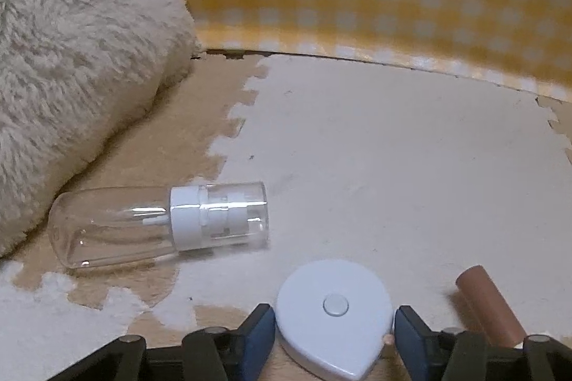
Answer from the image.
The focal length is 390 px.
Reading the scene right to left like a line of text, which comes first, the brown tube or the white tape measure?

The brown tube.

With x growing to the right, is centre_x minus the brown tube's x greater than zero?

No.

